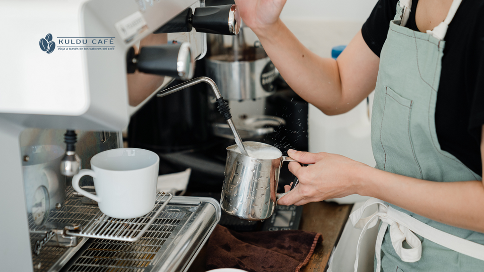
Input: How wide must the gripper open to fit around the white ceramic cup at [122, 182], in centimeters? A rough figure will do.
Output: 10 centimeters
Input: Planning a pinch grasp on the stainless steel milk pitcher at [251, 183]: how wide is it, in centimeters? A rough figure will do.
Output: 10 centimeters
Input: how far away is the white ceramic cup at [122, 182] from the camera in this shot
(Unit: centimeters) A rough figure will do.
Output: 76 centimeters
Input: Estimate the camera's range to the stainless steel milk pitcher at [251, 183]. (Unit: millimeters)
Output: 841 millimeters
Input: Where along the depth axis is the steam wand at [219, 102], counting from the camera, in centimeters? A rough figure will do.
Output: 82 centimeters
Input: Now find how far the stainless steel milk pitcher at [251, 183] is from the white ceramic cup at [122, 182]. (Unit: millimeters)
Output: 191 millimeters
